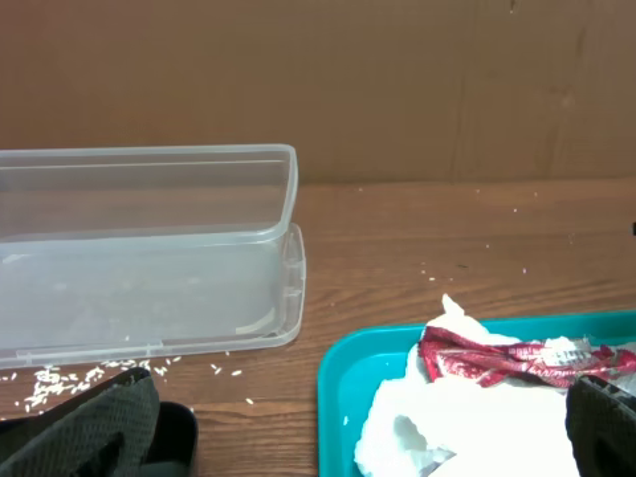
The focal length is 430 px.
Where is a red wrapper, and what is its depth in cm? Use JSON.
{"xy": [452, 355], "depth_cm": 29.6}
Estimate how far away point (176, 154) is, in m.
0.430
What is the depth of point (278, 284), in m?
0.319
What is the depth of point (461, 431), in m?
0.243
